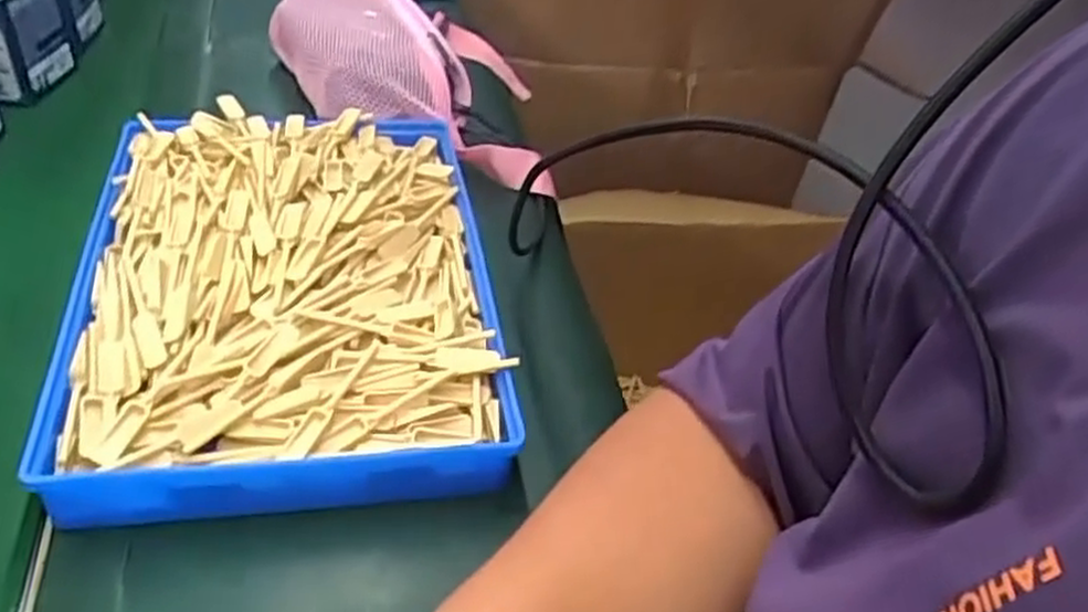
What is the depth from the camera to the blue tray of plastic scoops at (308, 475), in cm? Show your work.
Edge pixels: (28, 428), (525, 428)
True size parallel to the image plane ≈ 30.1 cm
Size in the image = 525 - 28 = 497 px
Focal length ≈ 860 px
Distance from the camera = focal length · true size / size in the image = 860 · 30.1 / 497 = 52.1 cm
